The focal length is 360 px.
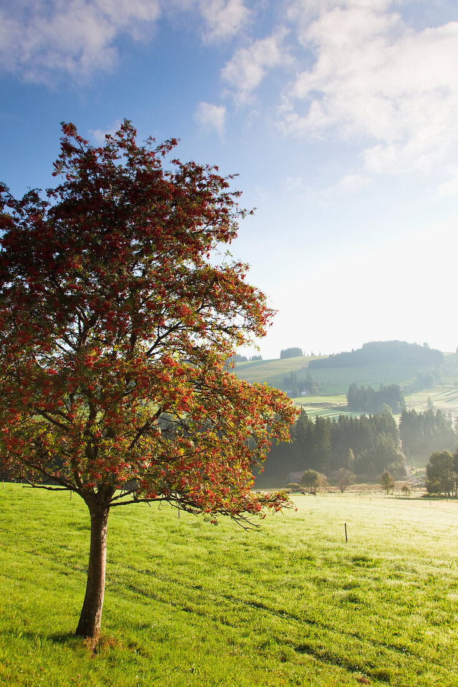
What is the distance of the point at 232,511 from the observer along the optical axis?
10406 millimetres

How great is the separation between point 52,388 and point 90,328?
2.73 m

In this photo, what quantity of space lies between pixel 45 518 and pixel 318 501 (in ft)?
134

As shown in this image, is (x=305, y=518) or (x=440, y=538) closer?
(x=440, y=538)

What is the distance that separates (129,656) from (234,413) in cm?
760

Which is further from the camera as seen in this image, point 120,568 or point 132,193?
point 120,568

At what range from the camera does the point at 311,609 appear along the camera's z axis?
15.2m

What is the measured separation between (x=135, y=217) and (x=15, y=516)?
28.8 meters

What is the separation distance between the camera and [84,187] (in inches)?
400

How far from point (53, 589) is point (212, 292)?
50.2 ft

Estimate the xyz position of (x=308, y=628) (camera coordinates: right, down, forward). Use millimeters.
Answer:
(2987, 10736, 13633)

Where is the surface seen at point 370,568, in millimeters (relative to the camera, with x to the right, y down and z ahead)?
(7703, 12234, 19672)

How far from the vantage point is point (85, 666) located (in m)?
9.23

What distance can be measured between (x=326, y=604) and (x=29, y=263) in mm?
17439

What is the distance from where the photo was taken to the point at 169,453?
1027cm

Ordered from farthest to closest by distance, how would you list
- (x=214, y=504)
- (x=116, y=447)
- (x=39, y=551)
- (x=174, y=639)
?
(x=39, y=551), (x=174, y=639), (x=214, y=504), (x=116, y=447)

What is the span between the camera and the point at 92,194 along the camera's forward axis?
33.2 ft

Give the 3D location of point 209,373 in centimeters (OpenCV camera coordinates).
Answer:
(-55, 86, 1028)

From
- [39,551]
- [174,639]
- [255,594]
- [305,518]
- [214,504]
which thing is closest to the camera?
[214,504]

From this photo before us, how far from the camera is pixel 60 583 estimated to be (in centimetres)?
1680

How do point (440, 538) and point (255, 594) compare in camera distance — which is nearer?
point (255, 594)

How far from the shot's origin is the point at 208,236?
10875mm

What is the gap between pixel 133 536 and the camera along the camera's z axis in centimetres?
2519
